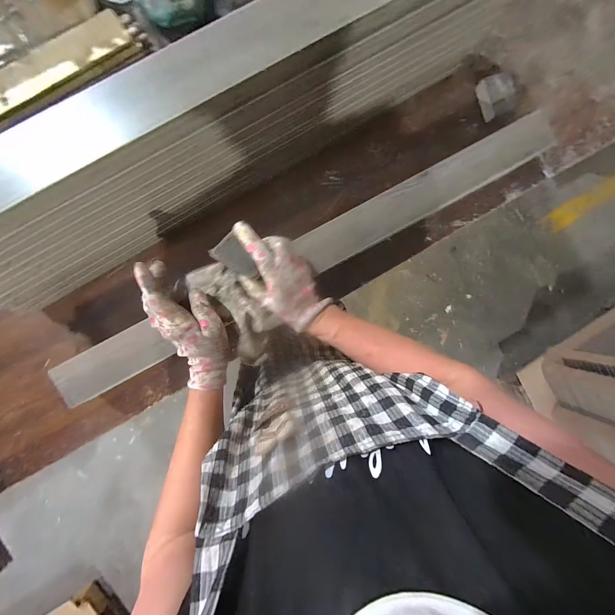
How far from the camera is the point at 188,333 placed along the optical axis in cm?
32.2

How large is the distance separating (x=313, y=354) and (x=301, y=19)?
0.484m

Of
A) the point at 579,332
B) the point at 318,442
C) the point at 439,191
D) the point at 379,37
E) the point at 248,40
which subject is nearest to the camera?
the point at 318,442

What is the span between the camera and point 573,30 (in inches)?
20.03

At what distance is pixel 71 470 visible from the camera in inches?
47.08

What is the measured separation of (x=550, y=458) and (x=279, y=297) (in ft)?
0.913

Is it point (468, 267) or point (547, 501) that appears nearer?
point (547, 501)

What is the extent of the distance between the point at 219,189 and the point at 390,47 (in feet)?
0.986

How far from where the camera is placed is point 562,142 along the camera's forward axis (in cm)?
52.0

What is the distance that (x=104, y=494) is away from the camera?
1254 millimetres

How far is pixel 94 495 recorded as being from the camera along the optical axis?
1243mm

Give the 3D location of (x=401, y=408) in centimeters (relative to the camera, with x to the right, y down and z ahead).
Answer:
(8.5, 9.2, 24.0)

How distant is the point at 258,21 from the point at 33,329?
0.535 m

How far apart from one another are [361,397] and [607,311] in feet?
5.536

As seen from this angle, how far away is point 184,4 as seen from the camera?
40.5 centimetres

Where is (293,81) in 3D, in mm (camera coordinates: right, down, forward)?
(-16, -267, 312)

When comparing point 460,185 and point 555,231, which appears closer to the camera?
point 460,185

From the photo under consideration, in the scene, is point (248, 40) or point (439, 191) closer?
point (248, 40)

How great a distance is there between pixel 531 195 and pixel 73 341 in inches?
73.01

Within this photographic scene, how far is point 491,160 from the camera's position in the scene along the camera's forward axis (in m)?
0.420

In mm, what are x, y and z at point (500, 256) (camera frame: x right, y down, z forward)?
(1036, -276, 1414)

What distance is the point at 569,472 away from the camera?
6.55 inches

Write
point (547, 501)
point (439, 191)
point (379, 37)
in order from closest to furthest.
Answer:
point (547, 501), point (379, 37), point (439, 191)
